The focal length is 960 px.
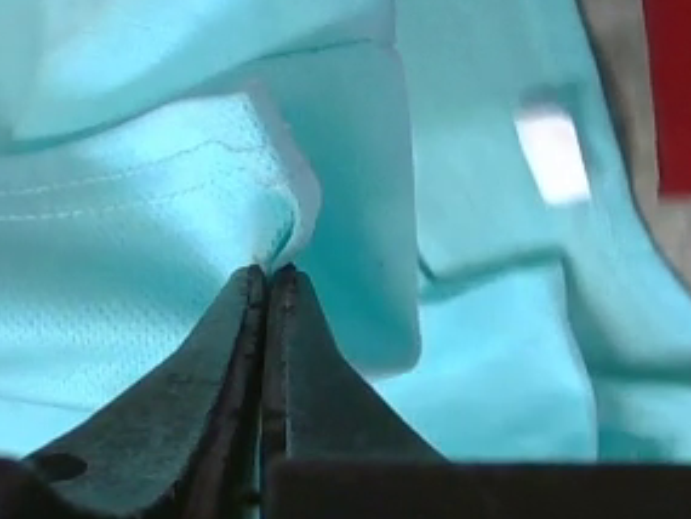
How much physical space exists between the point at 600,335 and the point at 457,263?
0.162 feet

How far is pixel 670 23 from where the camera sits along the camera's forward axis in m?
0.236

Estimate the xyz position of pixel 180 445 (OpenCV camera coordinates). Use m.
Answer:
(-0.014, 0.016, 0.083)

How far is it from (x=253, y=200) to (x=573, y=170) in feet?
0.433

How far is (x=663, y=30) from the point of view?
0.785 ft

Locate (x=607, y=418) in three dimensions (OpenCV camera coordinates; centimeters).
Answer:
(8.0, 4.8, 30.2)

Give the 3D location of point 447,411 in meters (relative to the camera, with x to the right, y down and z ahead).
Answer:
(0.032, 0.047, 0.309)

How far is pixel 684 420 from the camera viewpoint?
0.987 ft

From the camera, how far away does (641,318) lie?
11.47 inches

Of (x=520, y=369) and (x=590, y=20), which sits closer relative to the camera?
(x=590, y=20)

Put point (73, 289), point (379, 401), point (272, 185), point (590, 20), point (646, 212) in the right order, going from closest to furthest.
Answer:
point (379, 401) → point (272, 185) → point (73, 289) → point (590, 20) → point (646, 212)

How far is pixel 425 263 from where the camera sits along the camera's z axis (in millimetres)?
294

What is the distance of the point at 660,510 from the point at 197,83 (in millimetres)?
186

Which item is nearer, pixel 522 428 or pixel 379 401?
pixel 379 401

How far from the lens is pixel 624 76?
257 millimetres

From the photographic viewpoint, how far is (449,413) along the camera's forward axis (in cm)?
30.9

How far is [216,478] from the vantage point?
73mm

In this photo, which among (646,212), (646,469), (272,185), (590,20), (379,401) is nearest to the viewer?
(646,469)

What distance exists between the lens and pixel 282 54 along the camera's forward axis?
196 millimetres

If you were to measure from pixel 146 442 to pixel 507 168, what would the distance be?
206 mm

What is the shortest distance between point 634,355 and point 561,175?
0.220 ft

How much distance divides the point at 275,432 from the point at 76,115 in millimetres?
161
